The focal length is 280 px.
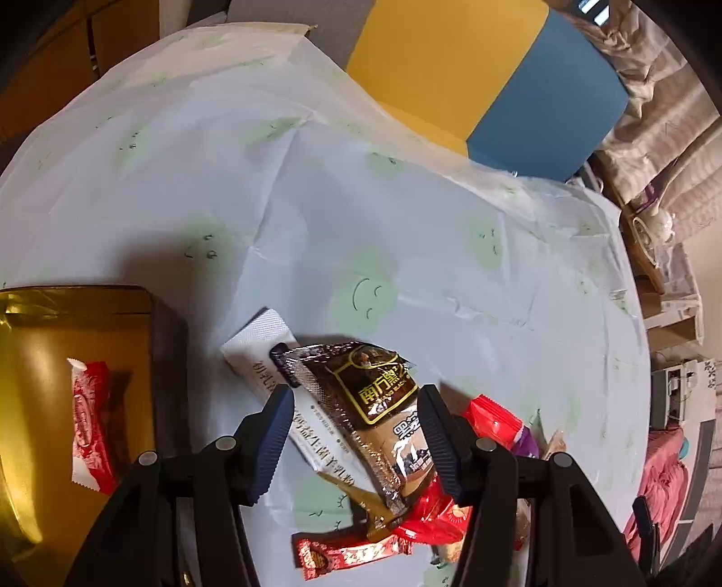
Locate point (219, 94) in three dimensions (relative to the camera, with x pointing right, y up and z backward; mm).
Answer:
(-145, 236, -199)

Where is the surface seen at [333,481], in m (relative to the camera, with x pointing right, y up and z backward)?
(-0.013, -0.101, -0.147)

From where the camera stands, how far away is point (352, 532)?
15.0cm

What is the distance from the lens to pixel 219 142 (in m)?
0.194

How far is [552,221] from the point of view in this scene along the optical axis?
531 mm

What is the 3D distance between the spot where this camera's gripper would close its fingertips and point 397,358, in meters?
0.043

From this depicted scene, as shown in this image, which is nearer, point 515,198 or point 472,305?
point 472,305

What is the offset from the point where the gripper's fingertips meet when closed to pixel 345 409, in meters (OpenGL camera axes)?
(-0.005, -0.019, -0.022)

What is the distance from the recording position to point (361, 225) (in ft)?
0.692

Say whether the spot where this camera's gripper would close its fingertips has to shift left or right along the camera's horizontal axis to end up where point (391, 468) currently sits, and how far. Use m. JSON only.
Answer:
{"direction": "right", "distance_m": 0.022}

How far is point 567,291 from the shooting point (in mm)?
293

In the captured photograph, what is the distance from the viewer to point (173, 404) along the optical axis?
0.122 m

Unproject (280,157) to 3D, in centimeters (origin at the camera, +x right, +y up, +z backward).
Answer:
(-6.4, 13.4, -20.3)

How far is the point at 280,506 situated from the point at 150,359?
4.77 inches

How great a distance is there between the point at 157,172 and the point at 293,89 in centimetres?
19.1

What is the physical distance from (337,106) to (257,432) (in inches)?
14.91

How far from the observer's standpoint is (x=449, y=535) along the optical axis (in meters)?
0.139

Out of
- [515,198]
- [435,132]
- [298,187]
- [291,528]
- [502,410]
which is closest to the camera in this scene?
[291,528]

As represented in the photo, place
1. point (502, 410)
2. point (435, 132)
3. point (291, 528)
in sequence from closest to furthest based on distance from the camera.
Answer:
1. point (291, 528)
2. point (502, 410)
3. point (435, 132)

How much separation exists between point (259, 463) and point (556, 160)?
951 mm

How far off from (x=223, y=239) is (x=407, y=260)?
0.464 feet

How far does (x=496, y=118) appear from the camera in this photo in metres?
0.533

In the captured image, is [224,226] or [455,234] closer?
[224,226]

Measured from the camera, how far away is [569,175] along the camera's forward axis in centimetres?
59.0

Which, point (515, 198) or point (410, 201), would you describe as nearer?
point (410, 201)

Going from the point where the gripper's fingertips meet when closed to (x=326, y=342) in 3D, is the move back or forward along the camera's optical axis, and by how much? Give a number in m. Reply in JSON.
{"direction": "forward", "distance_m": 0.052}

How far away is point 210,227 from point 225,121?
129mm
